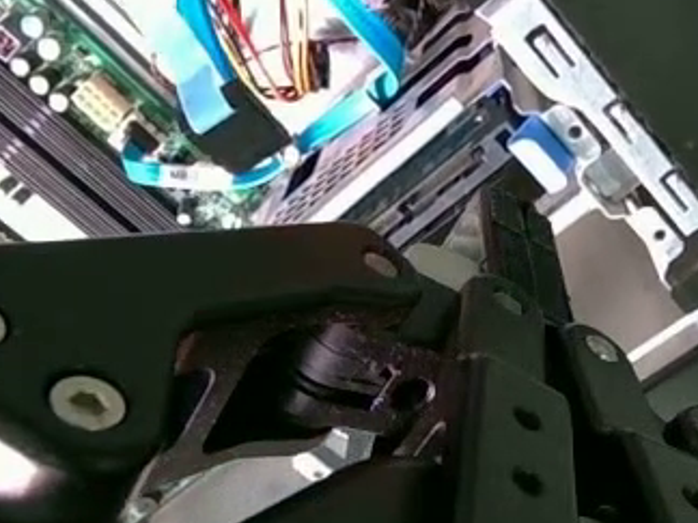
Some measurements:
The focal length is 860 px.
I'd like the distance from the camera to pixel (524, 500). Report lengths in cm. No need to be exact. Number only.
Answer: 8
I'd like the distance from the camera to pixel (686, 57). Report lengths in cm. No need to be exact. Number only.
Answer: 17
I'd like the distance from the camera to pixel (98, 164). Report lengths in cm. No need to be exact. Number only.
Answer: 37
I'd like the distance from the camera to pixel (311, 308). Report lengths in cm. No need to be exact. Number only.
Answer: 10
I'd like the distance from the camera to pixel (358, 205). Report lengths in cm. No need to be exact. Number only.
Answer: 23
I'd like the distance from the camera to pixel (604, 160). Report lengths in cm. No need to be exact. Number only.
Answer: 21
